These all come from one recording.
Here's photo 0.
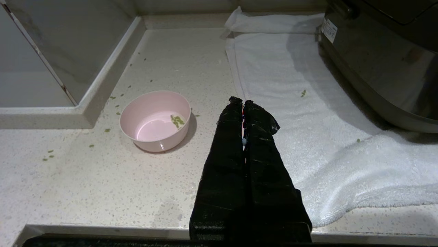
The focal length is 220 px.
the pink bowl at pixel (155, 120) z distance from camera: 419 millimeters.
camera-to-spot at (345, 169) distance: 327 millimeters.
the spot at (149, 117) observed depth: 419 millimeters.
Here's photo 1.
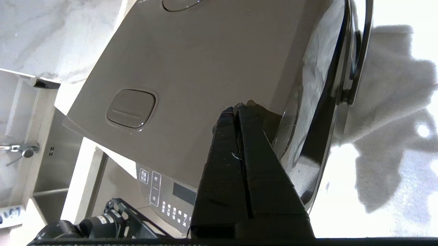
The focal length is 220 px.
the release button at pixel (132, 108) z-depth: 220 millimeters.
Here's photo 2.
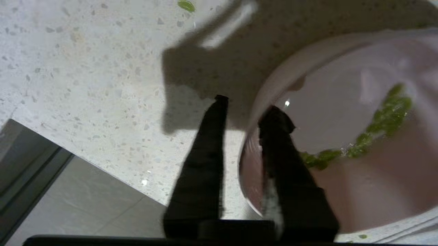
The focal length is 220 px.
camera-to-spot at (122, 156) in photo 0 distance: 376 millimeters.
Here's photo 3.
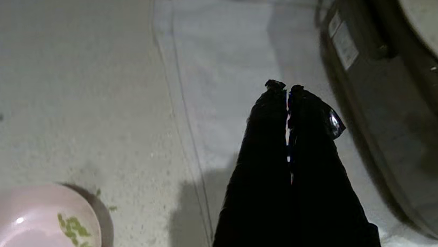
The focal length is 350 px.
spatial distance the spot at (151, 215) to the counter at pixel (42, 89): 192 millimeters.
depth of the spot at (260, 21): 499 millimeters.
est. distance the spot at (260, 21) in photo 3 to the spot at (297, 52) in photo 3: 71 millimeters.
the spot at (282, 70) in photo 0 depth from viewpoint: 504 millimeters.
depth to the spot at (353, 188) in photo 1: 320 millimeters.
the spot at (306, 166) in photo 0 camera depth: 341 millimeters.
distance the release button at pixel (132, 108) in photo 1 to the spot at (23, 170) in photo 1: 1237 millimeters.
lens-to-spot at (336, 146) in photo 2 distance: 164 millimeters.
